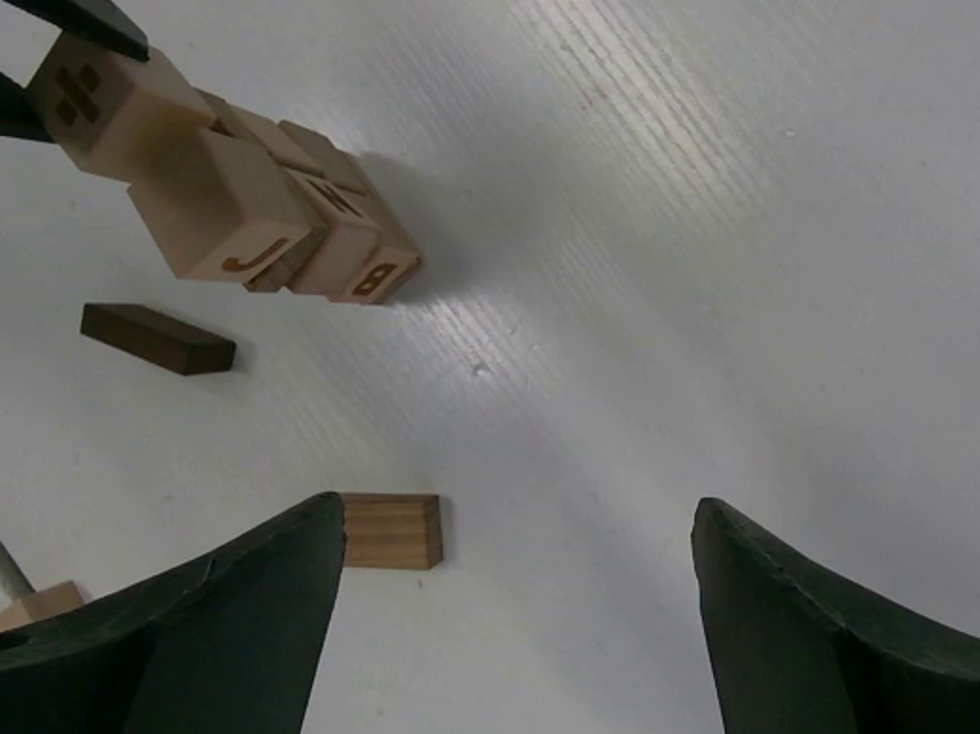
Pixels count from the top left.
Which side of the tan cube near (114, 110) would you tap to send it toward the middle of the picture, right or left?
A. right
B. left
B
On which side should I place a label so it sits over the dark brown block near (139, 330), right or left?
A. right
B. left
B
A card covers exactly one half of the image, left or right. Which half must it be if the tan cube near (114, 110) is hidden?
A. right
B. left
B
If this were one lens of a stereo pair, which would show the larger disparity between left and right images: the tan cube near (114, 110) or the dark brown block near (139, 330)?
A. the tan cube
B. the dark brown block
A
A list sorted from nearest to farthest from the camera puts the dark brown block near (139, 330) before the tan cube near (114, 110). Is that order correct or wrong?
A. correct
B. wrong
B
